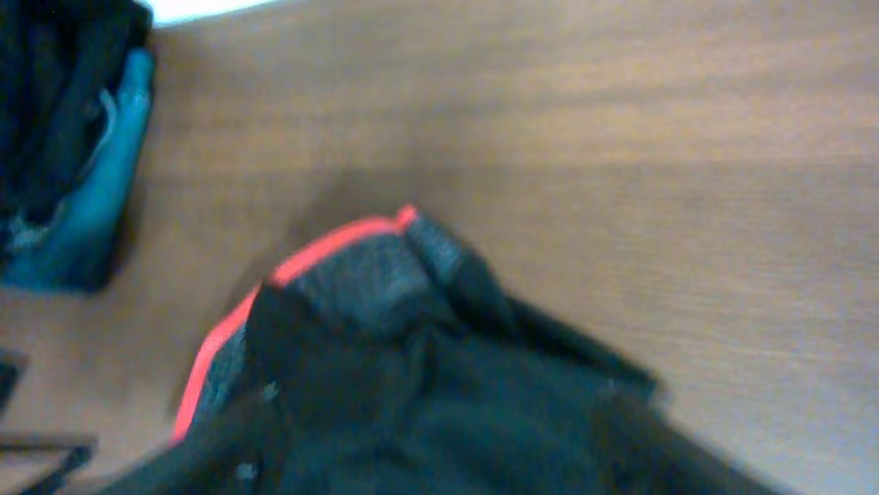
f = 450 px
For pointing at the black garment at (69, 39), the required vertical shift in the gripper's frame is up.
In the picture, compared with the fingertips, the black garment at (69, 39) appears higher.
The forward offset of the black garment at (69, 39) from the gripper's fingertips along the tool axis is 31.8 cm.
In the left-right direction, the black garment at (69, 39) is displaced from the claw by 29.7 cm to the left.
